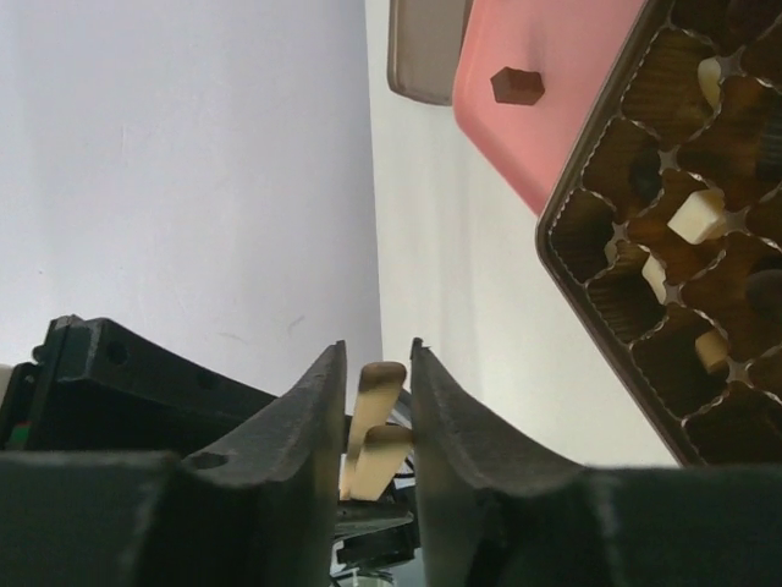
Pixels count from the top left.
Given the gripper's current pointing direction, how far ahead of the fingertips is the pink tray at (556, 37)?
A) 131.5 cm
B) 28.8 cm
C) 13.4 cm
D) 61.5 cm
B
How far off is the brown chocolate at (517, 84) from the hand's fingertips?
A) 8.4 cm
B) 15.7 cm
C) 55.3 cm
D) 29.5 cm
D
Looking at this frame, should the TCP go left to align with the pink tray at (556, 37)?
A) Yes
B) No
B
